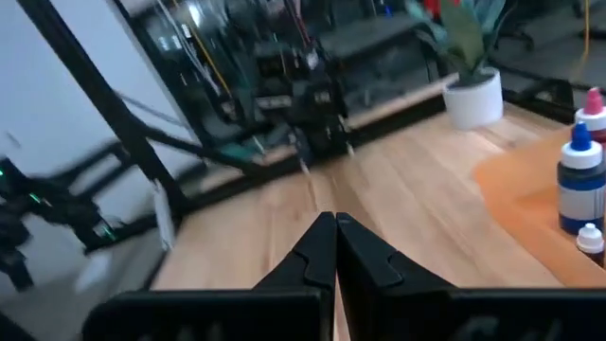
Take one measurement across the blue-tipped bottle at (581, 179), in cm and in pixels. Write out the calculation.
Actual span: about 10.3 cm
Endpoints: (581, 122), (581, 226)
Apparent span = 226 - 122 = 104 px
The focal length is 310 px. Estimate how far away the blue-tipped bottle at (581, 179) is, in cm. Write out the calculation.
Depth = focal length * actual span / apparent span = 310 * 10.3 / 104 = 30.7 cm
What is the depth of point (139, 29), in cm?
236.1
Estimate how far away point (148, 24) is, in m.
2.36
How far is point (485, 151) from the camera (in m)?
0.48
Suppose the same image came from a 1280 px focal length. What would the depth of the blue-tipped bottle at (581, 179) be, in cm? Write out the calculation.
Depth = focal length * actual span / apparent span = 1280 * 10.3 / 104 = 126.8 cm
